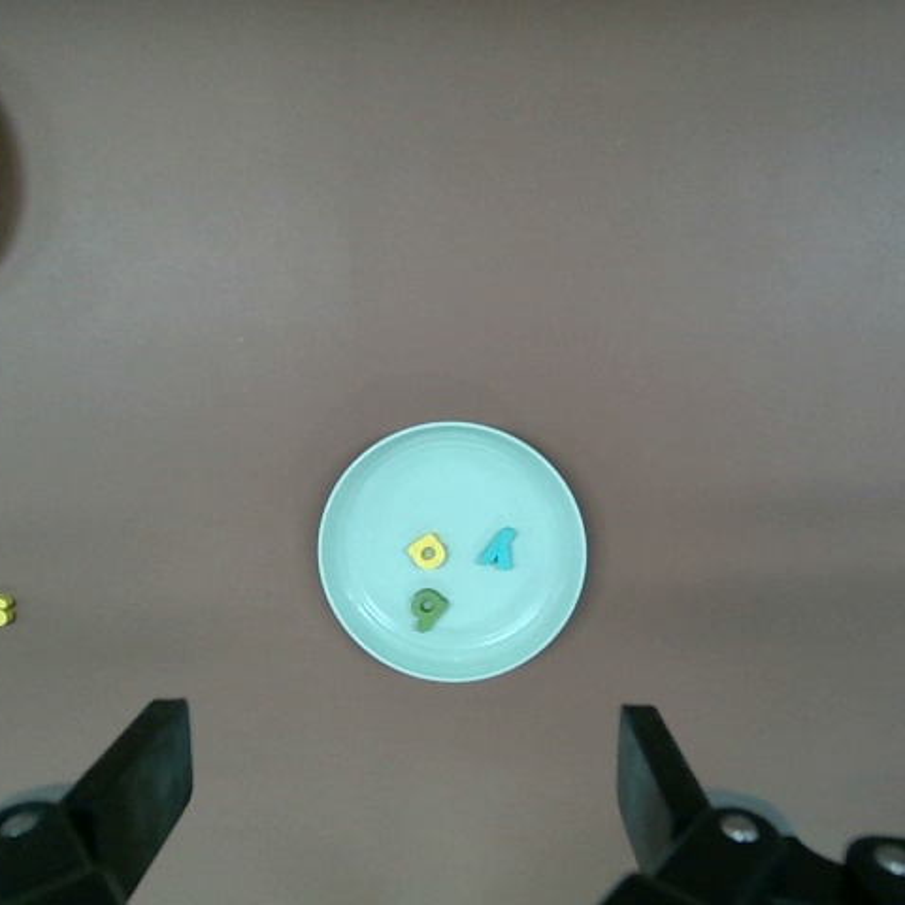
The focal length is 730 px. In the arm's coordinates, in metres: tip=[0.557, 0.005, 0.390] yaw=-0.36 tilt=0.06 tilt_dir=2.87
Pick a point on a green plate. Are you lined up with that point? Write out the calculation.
Green plate: pixel (460, 481)
Where the gripper would land: (471, 472)
Error right in the image ≈ -0.008 m
Error up in the image ≈ -0.007 m
Image right, in the arm's axes = (cos(yaw), sin(yaw)) = (cos(-0.36), sin(-0.36)) = (0.936, -0.352)
Image up, in the arm's axes = (-sin(yaw), cos(yaw)) = (0.352, 0.936)
Move = error right × image right + error up × image up = -0.008 × (0.936, -0.352) + (-0.007) × (0.352, 0.936) = (-0.010, -0.004) m
Target = tip + move = (0.557, 0.005) + (-0.010, -0.004) = (0.547, 0.001) m
Length of the move = √((-0.010)² + (-0.004)²) = 0.011 m
Lined up (within 0.02 m)? 0.011 < 0.02, so yes
